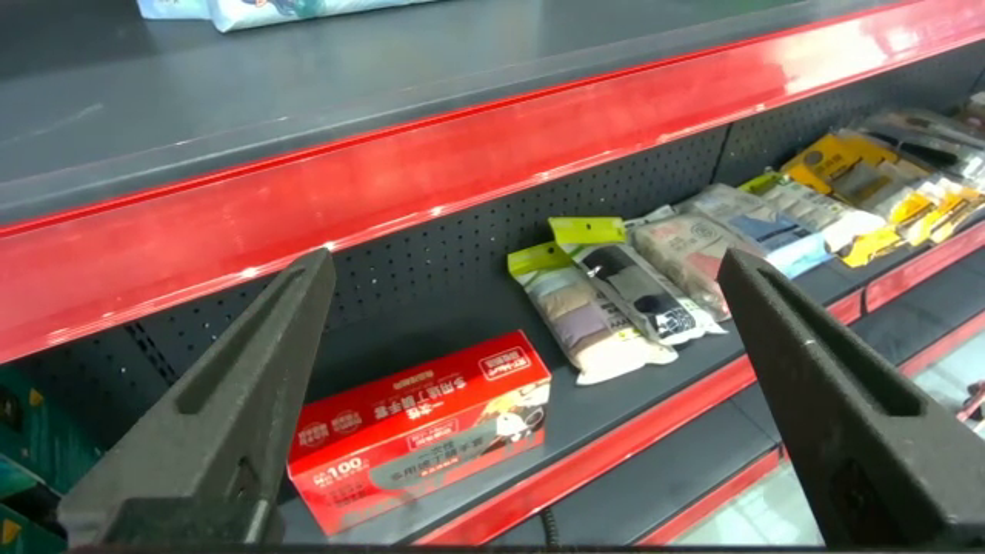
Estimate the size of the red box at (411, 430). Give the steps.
True size ≈ 24.1 cm
Endpoints: (293, 480), (549, 373)
Apparent size = √((549 − 293)² + (480 − 373)²) = 277 px
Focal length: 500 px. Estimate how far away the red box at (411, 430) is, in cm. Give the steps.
Distance from the camera = focal length × true size ÷ apparent size = 500 × 24.1 ÷ 277 = 43.5 cm
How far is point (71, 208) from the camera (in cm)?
16.1
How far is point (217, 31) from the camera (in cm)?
28.7
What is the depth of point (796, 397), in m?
0.098
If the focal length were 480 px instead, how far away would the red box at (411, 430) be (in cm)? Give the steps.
Distance from the camera = focal length × true size ÷ apparent size = 480 × 24.1 ÷ 277 = 41.8 cm
